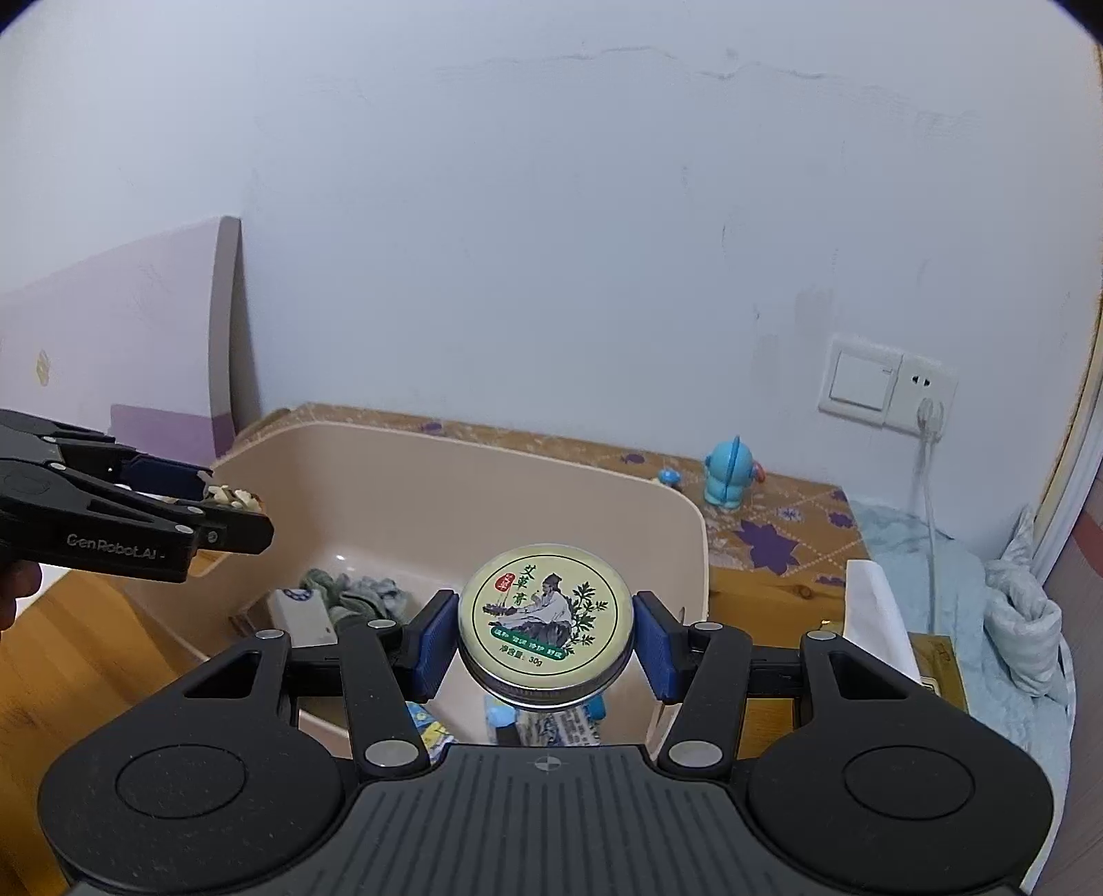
width across the round balm tin near (545, 614) (centimetres): 4.3
the round balm tin near (545, 614) range from camera (centimetres): 12.5
